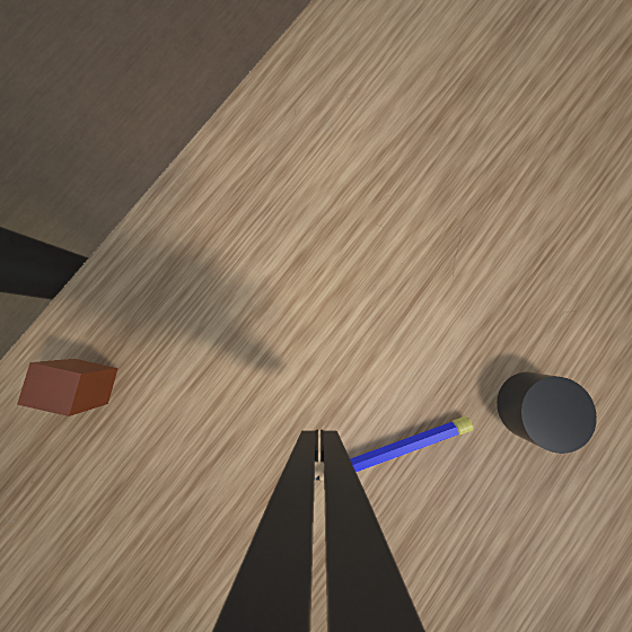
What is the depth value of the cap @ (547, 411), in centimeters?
Depth: 14.1 centimeters.

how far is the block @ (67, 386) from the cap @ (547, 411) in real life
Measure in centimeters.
I get 26.1 centimeters.

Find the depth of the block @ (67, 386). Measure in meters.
About 0.137 meters.

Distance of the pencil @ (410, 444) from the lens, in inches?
6.0 inches from the camera.

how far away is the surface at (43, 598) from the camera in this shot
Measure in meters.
Depth: 0.152 meters.

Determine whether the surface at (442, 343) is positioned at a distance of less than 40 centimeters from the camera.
yes

